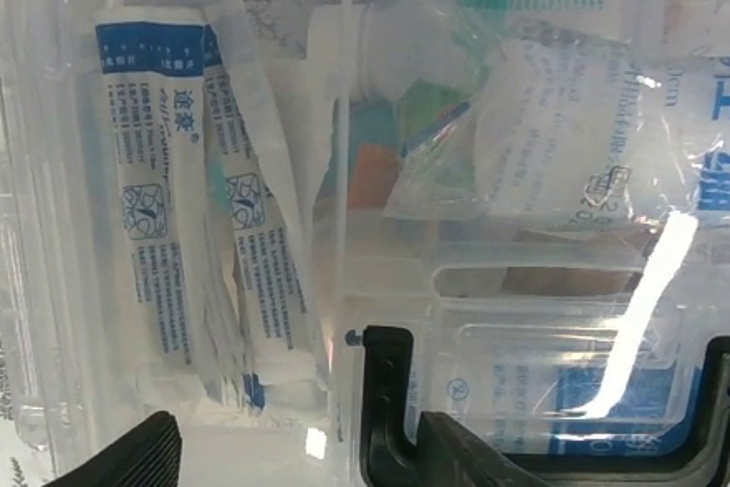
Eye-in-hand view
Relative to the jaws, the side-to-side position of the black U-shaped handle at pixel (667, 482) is 8.0 cm right.
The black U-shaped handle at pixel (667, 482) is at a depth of 15.3 cm.
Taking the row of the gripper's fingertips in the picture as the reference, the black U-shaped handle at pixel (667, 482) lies below it.
